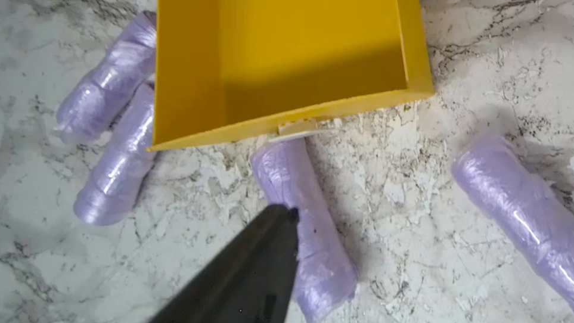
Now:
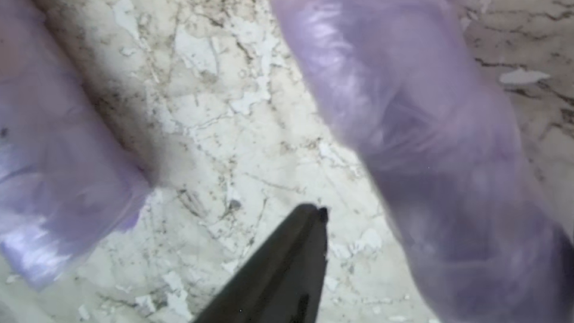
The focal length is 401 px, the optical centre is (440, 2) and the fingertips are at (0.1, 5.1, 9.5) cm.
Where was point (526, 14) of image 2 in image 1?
[542, 155]
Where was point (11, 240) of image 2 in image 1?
[310, 289]
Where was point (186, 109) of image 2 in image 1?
[384, 225]
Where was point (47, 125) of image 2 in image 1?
[328, 229]
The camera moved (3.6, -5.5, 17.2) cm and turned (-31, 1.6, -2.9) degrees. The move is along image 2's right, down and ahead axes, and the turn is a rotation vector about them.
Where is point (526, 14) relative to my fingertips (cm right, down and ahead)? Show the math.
Match in image 1: (542, 155)
Lens distortion: small, but non-square pixels can throw off triangulation
Depth by eye ≈ 10.0 cm
Right of the camera = (x − centre x) × depth / focal length = (526 − 440) × 10.0 / 401 = 2.1 cm
Down from the camera = (y − centre y) × depth / focal length = (14 − 2) × 10.0 / 401 = 0.3 cm
Offset = (right, down, depth) − fingertips = (2.1, 0.3, 10.0) − (0.1, 5.1, 9.5) = (2.0, -4.8, 0.5) cm
Between the fingers? no
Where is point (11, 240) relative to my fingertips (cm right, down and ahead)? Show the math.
Match in image 1: (310, 289)
Lens distortion: small
Corrected for the turn = (310, 289) rotated by (31, -1.6, 2.9) degrees = (315, 30)
Parallax in x = 315 − 11 = 304 px
Pixels from centre = 315 − 440 = -125 px
Depth = (focal length × move right − pixels from centre × move ahead) / parallax = (401 × 3.6 − (-125) × 17.2) / 304 = (1443.6 − (-2150)) / 304 = 3593.6 / 304 = 11.8 cm
Right of the camera ≈ -12.7 cm
Down from the camera ≈ 6.6 cm
Offset = (right, down, depth) − fingertips = (-12.7, 6.6, 11.8) − (0.1, 5.1, 9.5) = (-12.8, 1.5, 2.3) cm
Between the fingers? no
